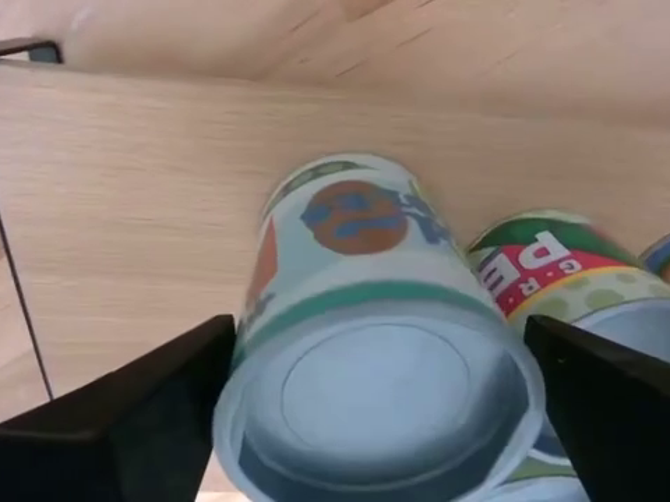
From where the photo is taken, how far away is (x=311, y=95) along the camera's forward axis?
13.5 cm

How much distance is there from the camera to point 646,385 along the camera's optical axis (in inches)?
2.71

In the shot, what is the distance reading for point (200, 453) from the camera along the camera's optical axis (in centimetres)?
8.6

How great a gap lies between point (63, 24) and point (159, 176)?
73mm

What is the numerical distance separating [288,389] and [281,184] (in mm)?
74

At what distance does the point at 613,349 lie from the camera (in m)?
0.08

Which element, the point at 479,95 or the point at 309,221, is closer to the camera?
the point at 309,221

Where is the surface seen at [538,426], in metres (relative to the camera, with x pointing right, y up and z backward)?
(0.041, -0.035, -0.090)

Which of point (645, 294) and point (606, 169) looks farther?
point (606, 169)

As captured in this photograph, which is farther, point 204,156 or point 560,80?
point 560,80

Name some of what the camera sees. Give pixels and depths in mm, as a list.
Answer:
- vegetable-label can (320,279): 88 mm

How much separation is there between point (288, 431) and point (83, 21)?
15.9 centimetres

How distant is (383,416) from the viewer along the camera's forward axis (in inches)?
3.81

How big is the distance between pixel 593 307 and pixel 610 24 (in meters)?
0.12

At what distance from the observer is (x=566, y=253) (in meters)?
0.14

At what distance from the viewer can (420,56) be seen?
0.569ft

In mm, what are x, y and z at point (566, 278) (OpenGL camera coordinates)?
(66, -8, -126)

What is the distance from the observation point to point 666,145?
0.493ft
